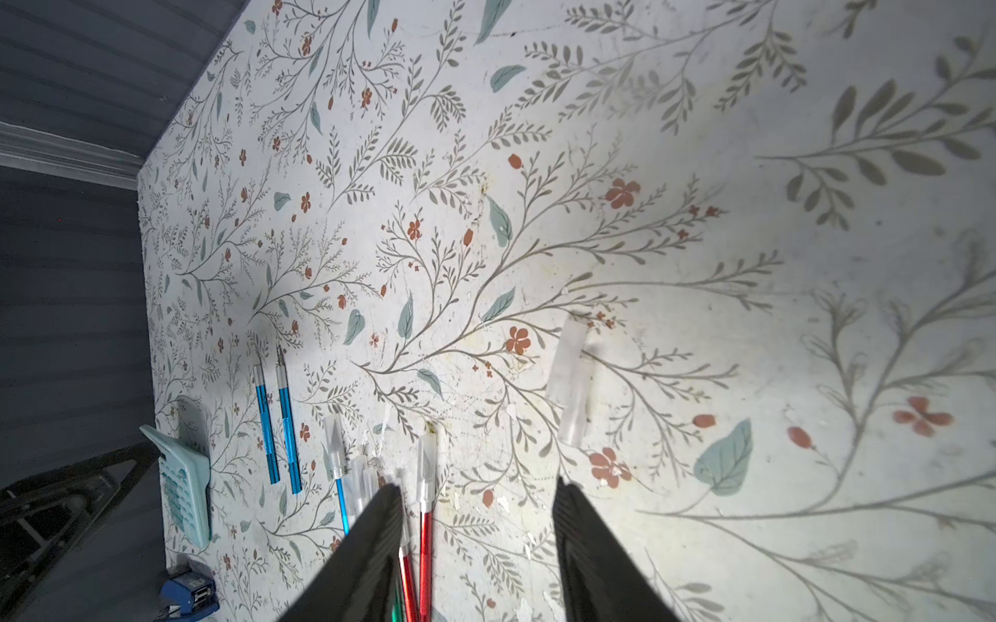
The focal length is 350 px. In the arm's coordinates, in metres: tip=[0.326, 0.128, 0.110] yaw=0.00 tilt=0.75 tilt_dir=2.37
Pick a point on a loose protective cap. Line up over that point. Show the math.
Loose protective cap: pixel (568, 377)
Spot straight below the gripper: (593, 418)
Offset right in the picture ≈ -0.011 m
Offset up in the picture ≈ 0.019 m
Picture right, in the arm's axes = (cos(yaw), sin(yaw)) = (cos(0.00), sin(0.00)) = (1.000, 0.000)
Picture up, in the arm's axes = (-sin(yaw), cos(yaw)) = (0.000, 1.000)
Move = offset right × picture right + offset up × picture up = -0.011 × (1.000, 0.000) + 0.019 × (0.000, 1.000) = (-0.011, 0.019) m
Target = tip + move = (0.326, 0.128) + (-0.011, 0.019) = (0.315, 0.147) m
Distance to move = √((-0.011)² + 0.019²) = 0.022 m
Lined up before the move (within 0.02 m)? 0.022 ≥ 0.02, so no
